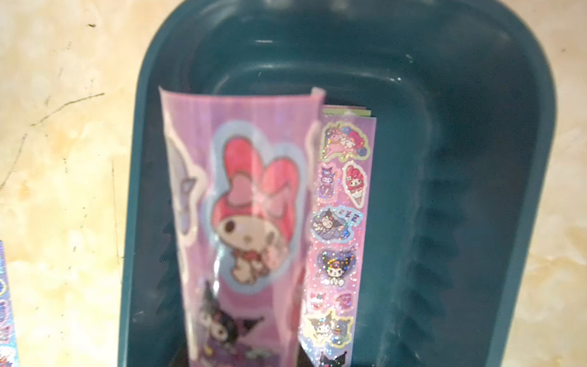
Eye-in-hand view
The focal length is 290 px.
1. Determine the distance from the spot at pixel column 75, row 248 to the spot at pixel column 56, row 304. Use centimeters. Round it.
About 5 cm.
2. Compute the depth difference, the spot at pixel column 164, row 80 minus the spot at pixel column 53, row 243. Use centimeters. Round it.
About -6 cm.
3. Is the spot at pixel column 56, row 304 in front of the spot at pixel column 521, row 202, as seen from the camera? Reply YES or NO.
NO.
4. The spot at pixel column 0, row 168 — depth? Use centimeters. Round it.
About 18 cm.
